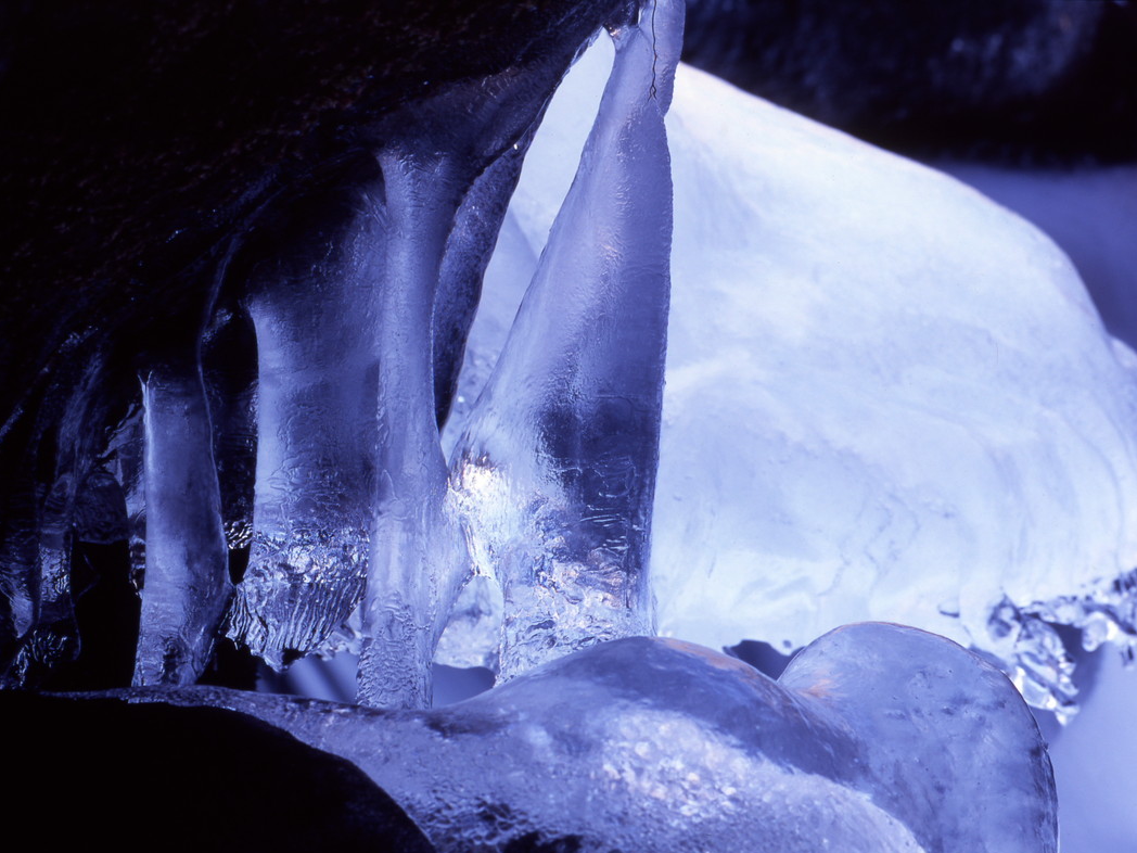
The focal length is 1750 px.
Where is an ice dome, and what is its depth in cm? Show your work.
Location: (869, 397)
Opposite edges: (547, 119), (1135, 625)
Span in the image = √((1135 − 547)² + (625 − 119)²) = 776 px
Real span ≈ 36.0 cm
Depth = focal length × real span / span in the image = 1750 × 36.0 / 776 = 81.2 cm
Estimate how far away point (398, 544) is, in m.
0.545
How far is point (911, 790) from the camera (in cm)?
48.3
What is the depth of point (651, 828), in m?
0.459
